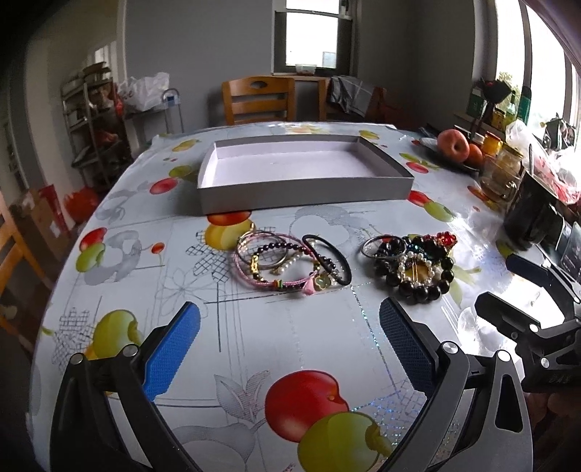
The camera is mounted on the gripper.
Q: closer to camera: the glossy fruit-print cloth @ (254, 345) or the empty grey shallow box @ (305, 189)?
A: It's the glossy fruit-print cloth.
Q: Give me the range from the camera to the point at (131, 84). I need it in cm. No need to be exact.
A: Roughly 71 centimetres.
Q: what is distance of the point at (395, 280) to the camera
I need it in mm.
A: Maybe 178 millimetres.
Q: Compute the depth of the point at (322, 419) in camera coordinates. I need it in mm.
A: Somewhere near 106 millimetres.
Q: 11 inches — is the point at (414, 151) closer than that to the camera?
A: no
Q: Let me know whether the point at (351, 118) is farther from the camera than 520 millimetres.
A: yes
